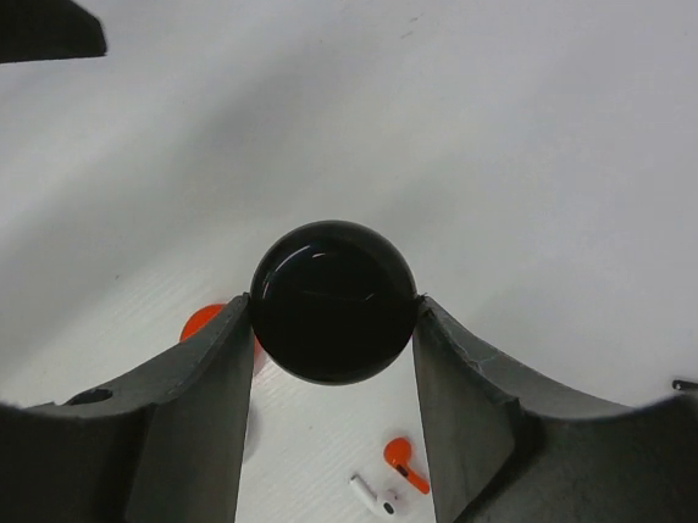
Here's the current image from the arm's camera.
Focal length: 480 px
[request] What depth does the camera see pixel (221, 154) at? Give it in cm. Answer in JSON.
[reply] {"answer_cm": 33.9}
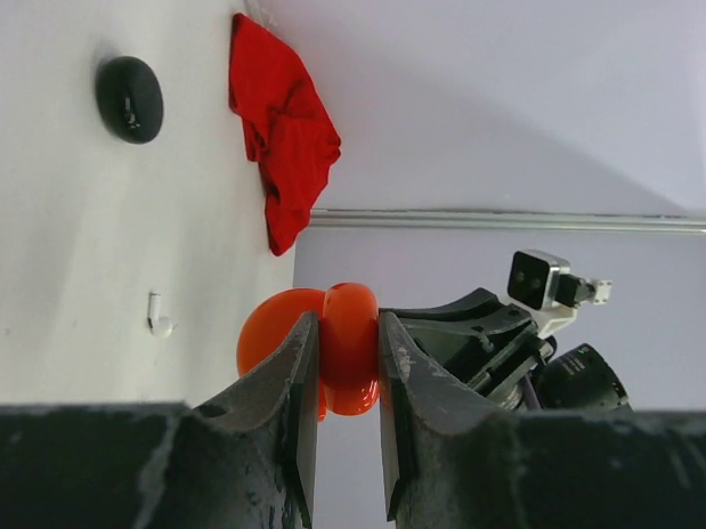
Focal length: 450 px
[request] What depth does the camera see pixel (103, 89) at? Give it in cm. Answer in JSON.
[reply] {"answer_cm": 24.2}
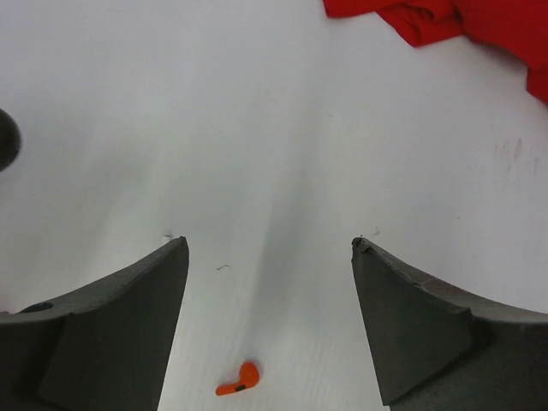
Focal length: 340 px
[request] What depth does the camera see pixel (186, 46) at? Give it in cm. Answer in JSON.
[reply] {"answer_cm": 29.8}
